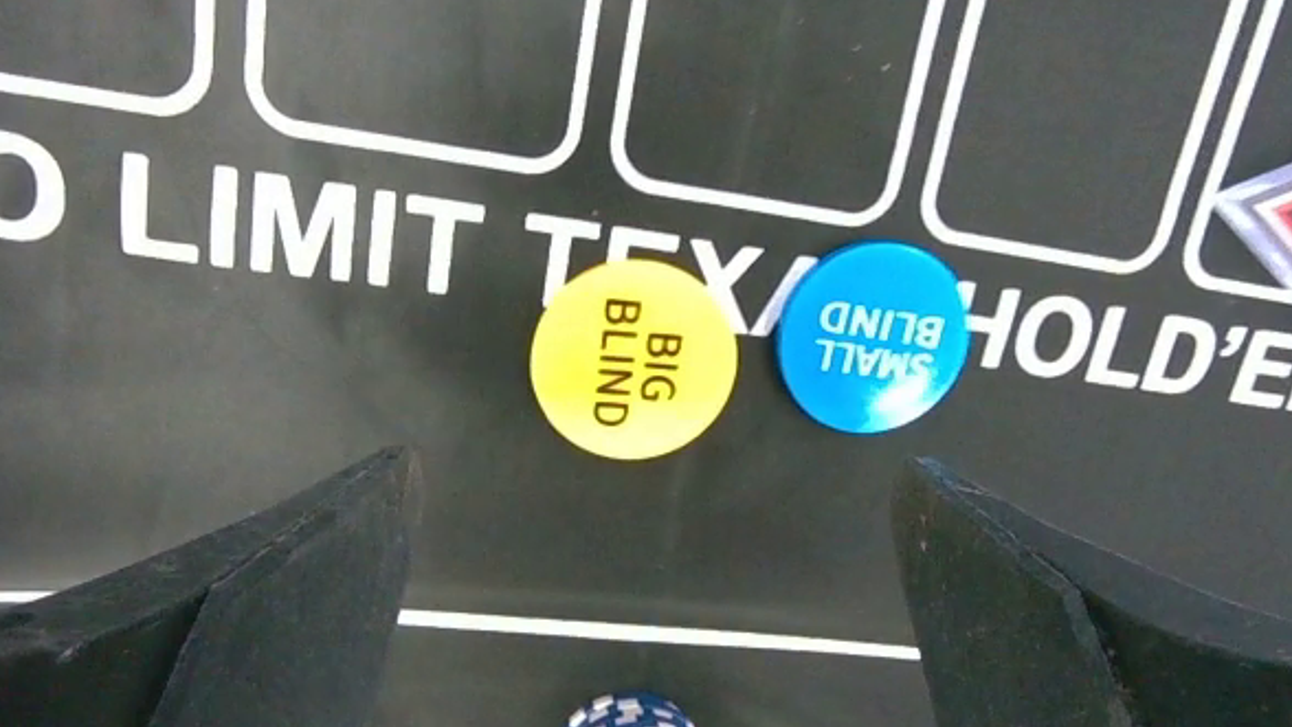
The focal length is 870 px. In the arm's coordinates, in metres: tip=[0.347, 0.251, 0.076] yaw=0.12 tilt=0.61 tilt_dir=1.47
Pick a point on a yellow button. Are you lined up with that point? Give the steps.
Yellow button: pixel (636, 354)
Spot straight below the gripper: (618, 369)
Offset right in the picture ~ 0.004 m
Offset up in the picture ~ 0.003 m
Picture right, in the arm's axes = (cos(yaw), sin(yaw)) = (cos(0.12), sin(0.12)) = (0.993, 0.120)
Picture up, in the arm's axes = (-sin(yaw), cos(yaw)) = (-0.120, 0.993)
Move = offset right * picture right + offset up * picture up = 0.004 * (0.993, 0.120) + 0.003 * (-0.120, 0.993) = (0.004, 0.003) m
Goal = tip + move = (0.347, 0.251) + (0.004, 0.003) = (0.351, 0.254) m
Length of the move = sqrt(0.004**2 + 0.003**2) = 0.005 m
Lined up (within 0.02 m)? 0.005 < 0.02, so yes
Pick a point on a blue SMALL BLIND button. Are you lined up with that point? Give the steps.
Blue SMALL BLIND button: pixel (875, 323)
Spot straight below the gripper: (618, 369)
Offset right in the picture ~ 0.065 m
Offset up in the picture ~ 0.009 m
Picture right, in the arm's axes = (cos(yaw), sin(yaw)) = (cos(0.12), sin(0.12)) = (0.993, 0.120)
Picture up, in the arm's axes = (-sin(yaw), cos(yaw)) = (-0.120, 0.993)
Move = offset right * picture right + offset up * picture up = 0.065 * (0.993, 0.120) + 0.009 * (-0.120, 0.993) = (0.063, 0.017) m
Goal = tip + move = (0.347, 0.251) + (0.063, 0.017) = (0.410, 0.268) m
Length of the move = sqrt(0.063**2 + 0.017**2) = 0.065 m
Lined up (within 0.02 m)? 0.065 >= 0.02, so no
